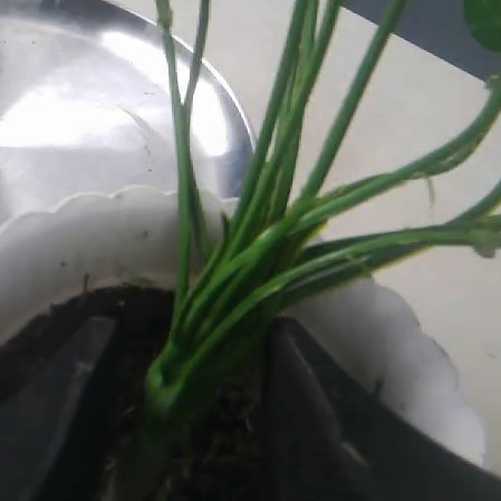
Compute the lateral displacement of the pot at <98, 241> from the center of the fingertips. Use inches. Round it.
Best guess: 1 inch left.
